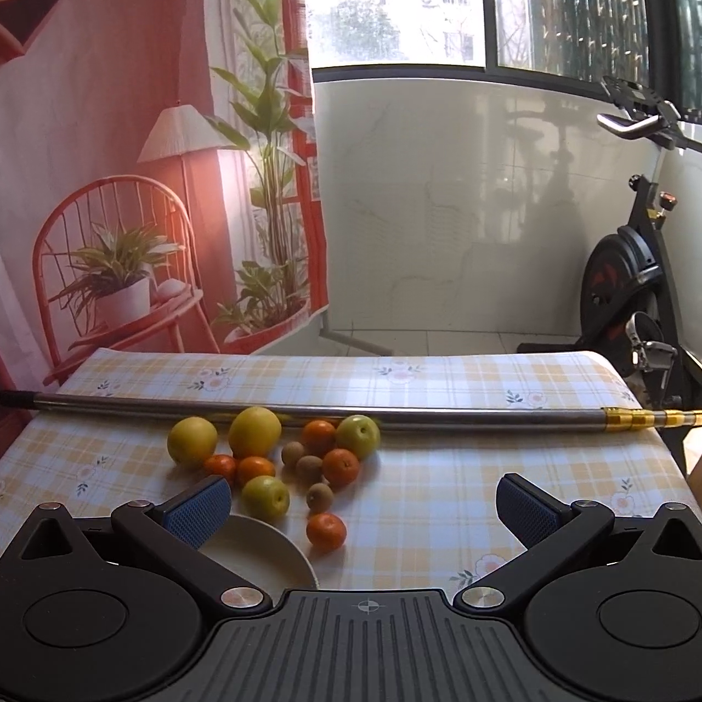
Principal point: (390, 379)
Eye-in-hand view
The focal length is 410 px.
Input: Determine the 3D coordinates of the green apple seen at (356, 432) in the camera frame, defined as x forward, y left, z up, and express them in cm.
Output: 42.2, 0.8, -5.2
